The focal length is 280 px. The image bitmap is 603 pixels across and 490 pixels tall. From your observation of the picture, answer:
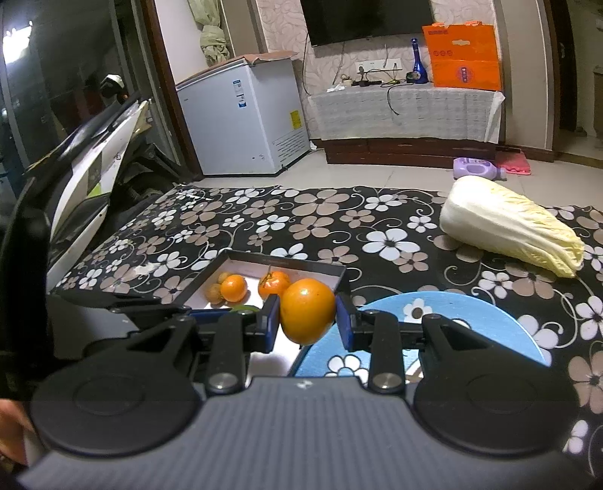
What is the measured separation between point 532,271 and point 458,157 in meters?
1.452

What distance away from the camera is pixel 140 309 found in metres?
0.163

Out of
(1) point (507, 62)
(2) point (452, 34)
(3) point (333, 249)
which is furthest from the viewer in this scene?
(1) point (507, 62)

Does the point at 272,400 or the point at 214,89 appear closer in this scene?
the point at 272,400

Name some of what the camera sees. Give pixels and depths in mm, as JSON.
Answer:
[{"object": "orange", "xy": [307, 316], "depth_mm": 129}, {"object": "blue plate", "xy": [486, 313], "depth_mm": 203}]

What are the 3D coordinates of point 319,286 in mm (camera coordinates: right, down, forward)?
(6, 27, 138)

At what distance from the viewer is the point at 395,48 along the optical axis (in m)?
1.589

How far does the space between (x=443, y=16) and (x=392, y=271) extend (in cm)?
196.0

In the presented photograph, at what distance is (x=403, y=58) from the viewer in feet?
5.294

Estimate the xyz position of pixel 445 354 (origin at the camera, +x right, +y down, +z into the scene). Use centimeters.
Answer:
(3.6, 3.2, 6.2)

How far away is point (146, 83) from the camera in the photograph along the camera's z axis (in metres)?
1.929

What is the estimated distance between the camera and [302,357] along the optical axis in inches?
8.13

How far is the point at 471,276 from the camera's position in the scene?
28.3cm

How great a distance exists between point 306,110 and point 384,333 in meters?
2.329

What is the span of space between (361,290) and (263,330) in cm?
22.9

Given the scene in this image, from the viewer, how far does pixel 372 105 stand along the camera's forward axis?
1.554 m

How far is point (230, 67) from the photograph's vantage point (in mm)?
1587

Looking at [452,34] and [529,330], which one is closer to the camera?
[529,330]
